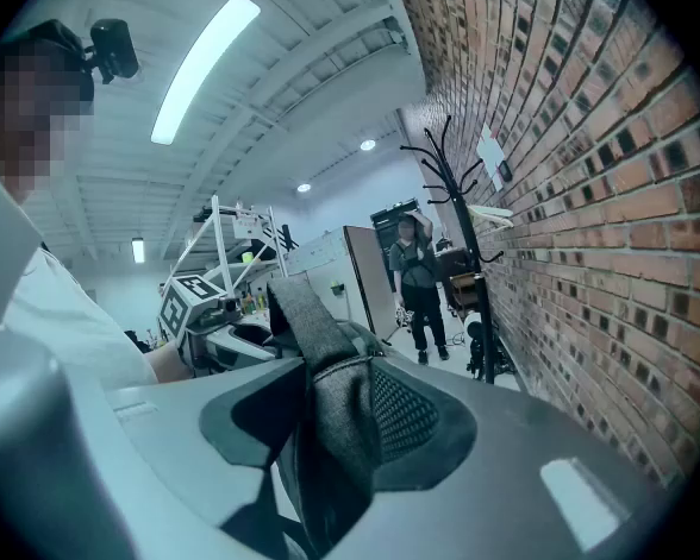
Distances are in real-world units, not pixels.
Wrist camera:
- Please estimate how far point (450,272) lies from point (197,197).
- In the real scene, point (450,272) and point (197,197) are separated by 4.03 meters, point to point.
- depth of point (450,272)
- The depth at point (450,272) is 2.62 meters.
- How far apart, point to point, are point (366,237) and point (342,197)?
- Going straight from point (366,237) to point (342,197) covers 3.64 meters.
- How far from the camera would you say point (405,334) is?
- The depth of point (405,334) is 2.69 meters.
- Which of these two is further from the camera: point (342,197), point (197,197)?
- Of point (342,197) and point (197,197), the one sitting further away is point (342,197).
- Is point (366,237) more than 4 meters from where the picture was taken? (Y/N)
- N
